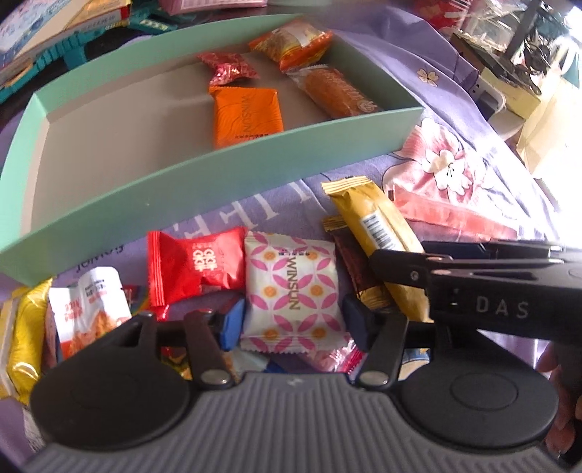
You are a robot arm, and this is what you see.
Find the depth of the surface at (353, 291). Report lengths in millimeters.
178
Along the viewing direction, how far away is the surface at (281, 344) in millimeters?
138
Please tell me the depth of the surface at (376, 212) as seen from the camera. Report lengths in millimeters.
176
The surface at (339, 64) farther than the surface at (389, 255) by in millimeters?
124
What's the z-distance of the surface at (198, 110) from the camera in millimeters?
244
